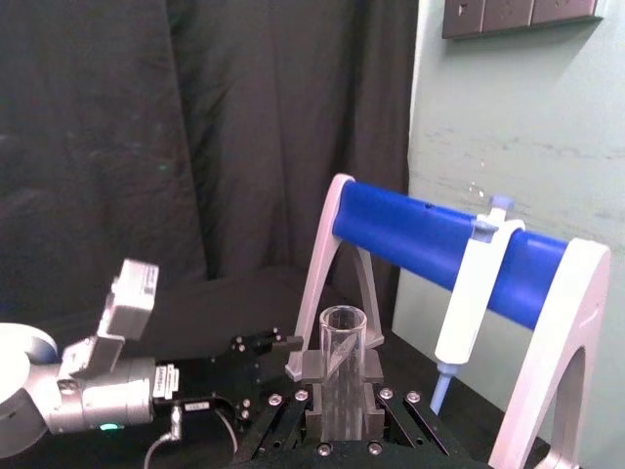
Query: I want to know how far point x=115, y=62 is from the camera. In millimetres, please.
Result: 594
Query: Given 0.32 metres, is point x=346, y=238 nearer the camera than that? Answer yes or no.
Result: No.
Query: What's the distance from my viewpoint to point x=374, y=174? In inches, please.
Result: 35.3
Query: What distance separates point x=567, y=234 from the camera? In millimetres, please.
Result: 654
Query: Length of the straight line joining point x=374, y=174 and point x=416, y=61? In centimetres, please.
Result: 26.0
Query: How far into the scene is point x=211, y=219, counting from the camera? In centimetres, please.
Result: 79.2
